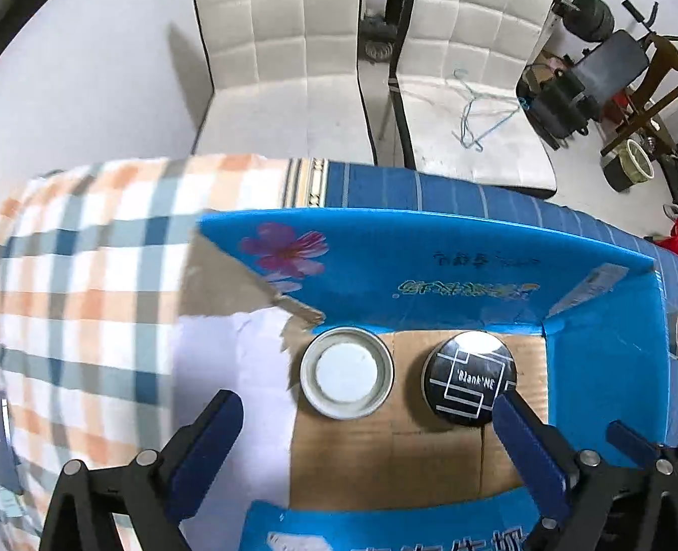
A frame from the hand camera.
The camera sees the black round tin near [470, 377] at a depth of 20 centimetres.
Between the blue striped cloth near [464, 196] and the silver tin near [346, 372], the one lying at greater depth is the blue striped cloth.
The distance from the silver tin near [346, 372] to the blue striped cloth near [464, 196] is 19 centimetres.
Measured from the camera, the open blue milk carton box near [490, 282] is 18 centimetres away.
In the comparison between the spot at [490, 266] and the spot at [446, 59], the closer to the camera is the spot at [490, 266].
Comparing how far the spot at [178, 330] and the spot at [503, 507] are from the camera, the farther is the spot at [503, 507].
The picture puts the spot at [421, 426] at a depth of 22 centimetres.
